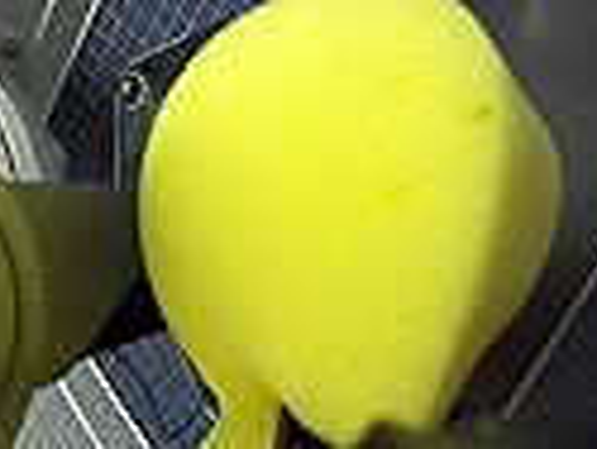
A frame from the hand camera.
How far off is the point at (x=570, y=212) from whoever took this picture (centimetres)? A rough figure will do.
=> 37
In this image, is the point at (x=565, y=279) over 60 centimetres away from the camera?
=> nope
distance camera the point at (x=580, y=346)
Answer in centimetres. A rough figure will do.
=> 64
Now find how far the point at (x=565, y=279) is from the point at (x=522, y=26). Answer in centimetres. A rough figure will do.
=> 22
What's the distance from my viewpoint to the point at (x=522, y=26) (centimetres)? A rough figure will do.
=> 39
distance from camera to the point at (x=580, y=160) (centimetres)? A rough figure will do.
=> 37
